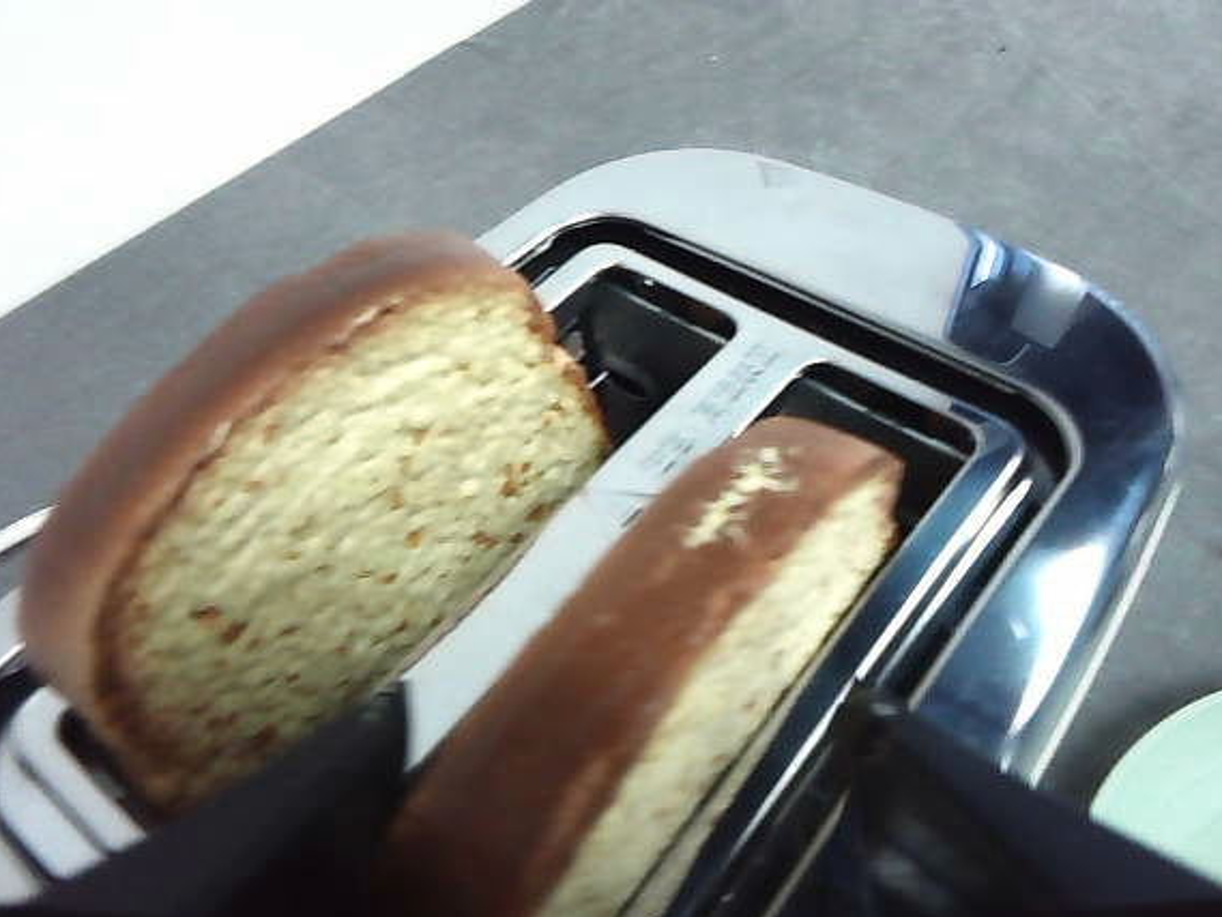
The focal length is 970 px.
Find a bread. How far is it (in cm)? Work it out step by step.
Position in the image: (331, 473)
Edges: (75, 705), (533, 296)
Size in the image = √((533 − 75)² + (705 − 296)²) = 614 px
True size ≈ 10.1 cm
Depth = focal length × true size / size in the image = 970 × 10.1 / 614 = 16.0 cm
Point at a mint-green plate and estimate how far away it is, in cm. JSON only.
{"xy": [1203, 789], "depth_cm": 31.1}
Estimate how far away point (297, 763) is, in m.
0.105
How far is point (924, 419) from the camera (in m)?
0.187
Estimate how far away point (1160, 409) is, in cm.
18.2
